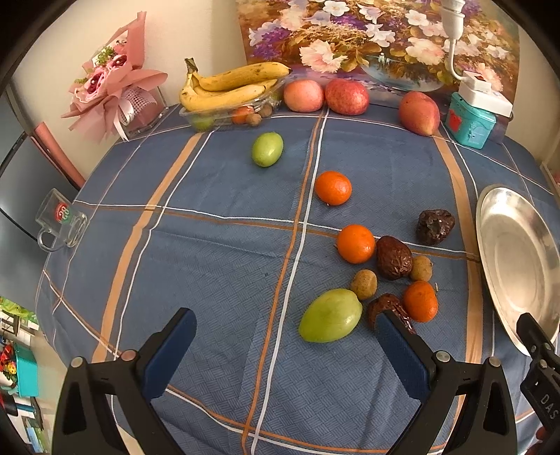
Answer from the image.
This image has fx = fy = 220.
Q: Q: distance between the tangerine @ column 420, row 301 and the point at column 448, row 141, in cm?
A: 30.6 cm
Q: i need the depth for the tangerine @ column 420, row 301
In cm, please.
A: 14.5 cm
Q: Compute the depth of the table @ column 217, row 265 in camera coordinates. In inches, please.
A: 8.5 in
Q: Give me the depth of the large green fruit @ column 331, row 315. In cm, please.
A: 14.9 cm
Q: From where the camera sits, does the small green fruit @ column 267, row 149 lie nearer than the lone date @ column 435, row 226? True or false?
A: False
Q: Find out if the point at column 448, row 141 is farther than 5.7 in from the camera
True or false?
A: True
